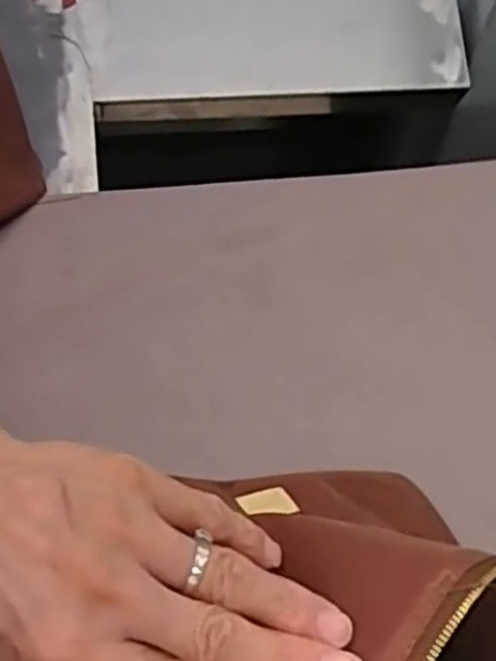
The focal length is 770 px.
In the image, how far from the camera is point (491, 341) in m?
0.526

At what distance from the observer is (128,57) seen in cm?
69.1

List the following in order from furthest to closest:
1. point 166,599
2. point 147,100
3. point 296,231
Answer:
point 147,100, point 296,231, point 166,599

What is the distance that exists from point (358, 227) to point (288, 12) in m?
0.278

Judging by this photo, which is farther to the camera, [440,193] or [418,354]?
[440,193]

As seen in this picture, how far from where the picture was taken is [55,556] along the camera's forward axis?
234 millimetres

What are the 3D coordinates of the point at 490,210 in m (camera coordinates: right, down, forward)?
(0.173, -0.086, 0.577)

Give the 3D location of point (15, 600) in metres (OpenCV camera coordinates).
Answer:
(-0.071, 0.082, 0.229)

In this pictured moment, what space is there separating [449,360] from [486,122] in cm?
41.4

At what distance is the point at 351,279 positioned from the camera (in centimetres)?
53.8

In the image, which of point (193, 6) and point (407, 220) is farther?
point (193, 6)

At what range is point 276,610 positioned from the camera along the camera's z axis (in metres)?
0.261

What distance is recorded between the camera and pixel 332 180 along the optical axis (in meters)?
0.607

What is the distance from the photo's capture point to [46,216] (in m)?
0.560

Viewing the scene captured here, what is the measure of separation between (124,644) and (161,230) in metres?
0.369

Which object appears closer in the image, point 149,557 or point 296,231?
point 149,557

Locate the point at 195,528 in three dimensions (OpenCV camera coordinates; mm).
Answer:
(-18, 69, 265)

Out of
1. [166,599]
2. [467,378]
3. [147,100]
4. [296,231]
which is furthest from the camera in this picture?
[147,100]

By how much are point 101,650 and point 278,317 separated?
0.322m

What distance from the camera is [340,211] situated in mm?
574

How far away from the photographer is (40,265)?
1.738ft

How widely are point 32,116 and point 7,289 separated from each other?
20.7cm

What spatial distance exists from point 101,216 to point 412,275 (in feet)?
0.744
